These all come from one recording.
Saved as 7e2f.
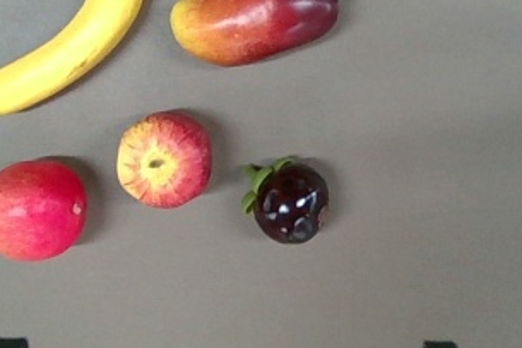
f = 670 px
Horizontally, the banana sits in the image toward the left.
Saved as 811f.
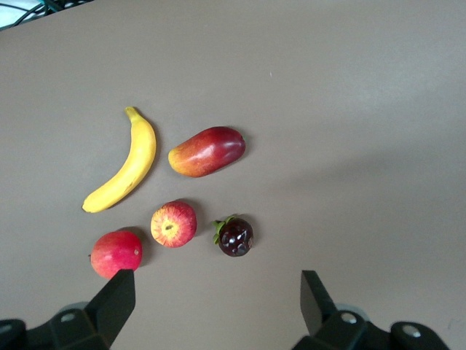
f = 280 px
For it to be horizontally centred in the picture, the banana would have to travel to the right.
